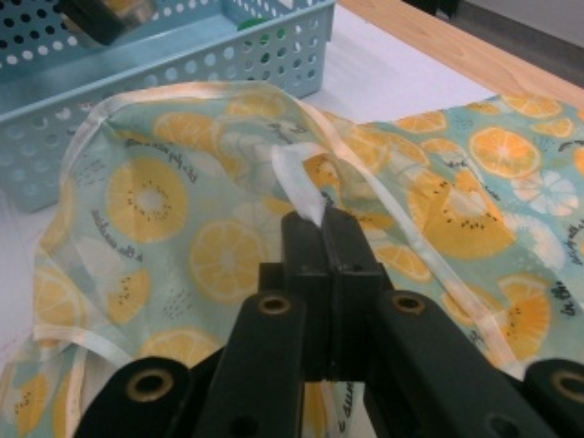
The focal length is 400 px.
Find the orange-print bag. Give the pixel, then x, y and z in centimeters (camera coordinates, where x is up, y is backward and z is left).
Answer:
[168, 210], at (0.4, -18.5, 5.8)

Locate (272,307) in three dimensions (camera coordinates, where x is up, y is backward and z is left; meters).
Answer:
(-0.016, -0.073, 0.004)

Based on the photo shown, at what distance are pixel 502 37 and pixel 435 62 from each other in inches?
57.07

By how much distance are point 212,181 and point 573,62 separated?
5.467 ft

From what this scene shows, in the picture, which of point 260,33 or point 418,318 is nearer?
point 418,318

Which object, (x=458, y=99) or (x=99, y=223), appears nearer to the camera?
(x=99, y=223)

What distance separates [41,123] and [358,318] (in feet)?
0.821

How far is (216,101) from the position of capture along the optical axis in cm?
17.2

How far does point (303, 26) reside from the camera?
0.991 feet

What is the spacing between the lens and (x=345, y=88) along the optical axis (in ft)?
1.212

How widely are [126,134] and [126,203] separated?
3.2 centimetres

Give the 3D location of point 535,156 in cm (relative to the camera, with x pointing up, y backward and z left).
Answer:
(4.6, -29.5, -17.9)

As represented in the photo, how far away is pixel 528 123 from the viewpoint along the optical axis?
31.8 cm

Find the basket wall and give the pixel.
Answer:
(11, 110)

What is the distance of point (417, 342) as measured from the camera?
63 millimetres

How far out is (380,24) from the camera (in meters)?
0.475

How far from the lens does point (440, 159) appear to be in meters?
0.294

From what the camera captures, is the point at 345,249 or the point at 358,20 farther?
the point at 358,20

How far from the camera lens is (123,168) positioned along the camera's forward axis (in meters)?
0.179
